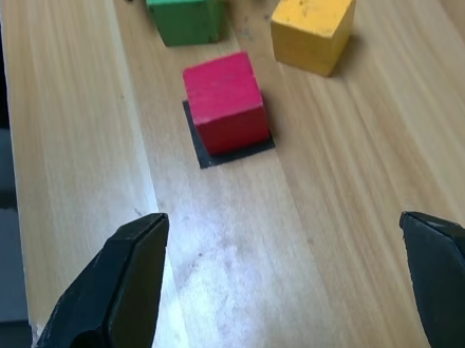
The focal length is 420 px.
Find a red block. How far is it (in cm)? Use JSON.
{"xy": [222, 90], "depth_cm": 23.3}
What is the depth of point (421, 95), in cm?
26.0
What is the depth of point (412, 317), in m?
0.219
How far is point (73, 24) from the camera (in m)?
0.315
